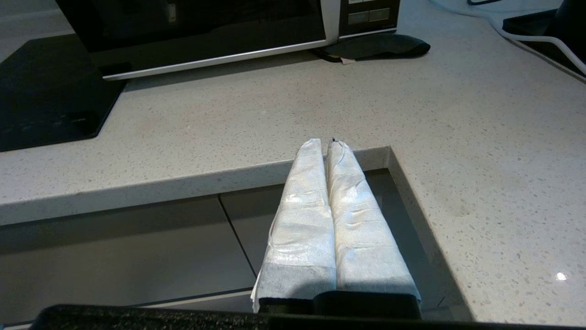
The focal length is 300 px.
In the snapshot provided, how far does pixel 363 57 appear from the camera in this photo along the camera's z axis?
0.480 metres

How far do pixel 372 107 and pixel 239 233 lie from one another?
27.0cm

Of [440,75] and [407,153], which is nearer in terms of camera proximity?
[407,153]

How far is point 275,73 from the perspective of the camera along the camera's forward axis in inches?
18.93

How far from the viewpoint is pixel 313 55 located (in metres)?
0.512

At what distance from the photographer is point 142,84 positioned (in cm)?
49.8

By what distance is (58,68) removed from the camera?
57.8 centimetres

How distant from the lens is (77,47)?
2.106ft

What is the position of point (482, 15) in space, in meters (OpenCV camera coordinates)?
(0.354, -0.281, 0.544)

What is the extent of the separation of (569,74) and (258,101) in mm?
433

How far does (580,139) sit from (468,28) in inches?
11.54

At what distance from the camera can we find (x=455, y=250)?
0.249m

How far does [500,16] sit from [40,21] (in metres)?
1.013

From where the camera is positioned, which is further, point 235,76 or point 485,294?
point 235,76

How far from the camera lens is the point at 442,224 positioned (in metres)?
0.266

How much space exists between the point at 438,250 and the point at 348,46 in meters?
0.352

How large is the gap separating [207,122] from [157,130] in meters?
0.070

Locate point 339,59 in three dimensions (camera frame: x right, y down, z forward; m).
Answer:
(0.076, -0.176, 0.484)

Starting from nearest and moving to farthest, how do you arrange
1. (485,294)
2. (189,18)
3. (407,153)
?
(485,294), (407,153), (189,18)

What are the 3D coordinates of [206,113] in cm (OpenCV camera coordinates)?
(-12.5, -7.6, 42.3)

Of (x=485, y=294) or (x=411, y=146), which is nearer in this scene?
(x=485, y=294)

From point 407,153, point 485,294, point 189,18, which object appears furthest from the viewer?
point 189,18

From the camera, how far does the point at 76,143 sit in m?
0.406
